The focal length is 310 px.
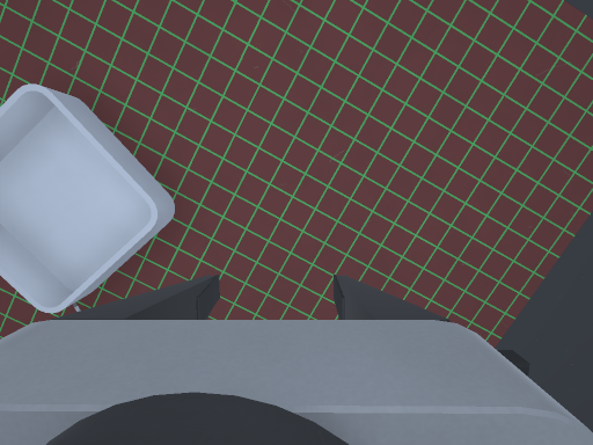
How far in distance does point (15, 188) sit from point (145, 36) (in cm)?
21.8

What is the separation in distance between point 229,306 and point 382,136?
26.0cm

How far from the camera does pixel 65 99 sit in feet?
0.964

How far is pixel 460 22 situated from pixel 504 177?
16.8 cm

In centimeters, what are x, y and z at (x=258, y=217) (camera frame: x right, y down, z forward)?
(-4.2, -0.6, 34.4)

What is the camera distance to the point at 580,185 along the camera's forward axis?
0.339m

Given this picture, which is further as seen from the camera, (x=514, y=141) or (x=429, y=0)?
(x=514, y=141)

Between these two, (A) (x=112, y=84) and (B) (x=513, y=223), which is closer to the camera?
(A) (x=112, y=84)

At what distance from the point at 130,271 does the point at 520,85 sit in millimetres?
474

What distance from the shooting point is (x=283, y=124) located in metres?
0.327

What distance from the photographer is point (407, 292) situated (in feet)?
1.179

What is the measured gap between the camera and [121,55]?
12.43 inches

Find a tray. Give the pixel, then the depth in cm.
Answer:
(68, 198), 33.7 cm

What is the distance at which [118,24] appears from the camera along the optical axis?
31.1cm

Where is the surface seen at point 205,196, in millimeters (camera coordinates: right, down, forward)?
(-101, -29, 340)

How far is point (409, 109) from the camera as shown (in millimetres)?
325

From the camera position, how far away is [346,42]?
1.030ft
